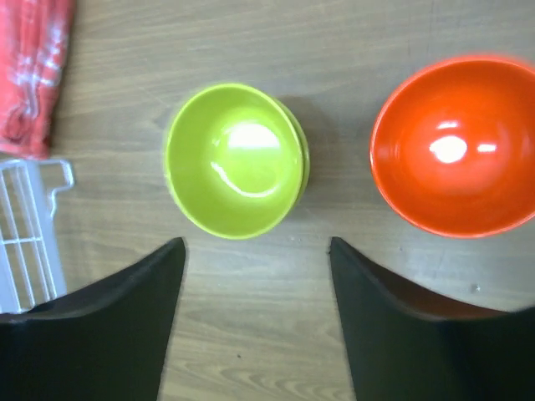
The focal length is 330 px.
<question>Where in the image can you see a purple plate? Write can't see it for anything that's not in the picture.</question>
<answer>can't see it</answer>
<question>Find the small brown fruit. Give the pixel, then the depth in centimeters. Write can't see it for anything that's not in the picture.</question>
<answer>can't see it</answer>
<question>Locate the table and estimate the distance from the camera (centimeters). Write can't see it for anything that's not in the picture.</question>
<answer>[250, 334], 34.8 centimeters</answer>
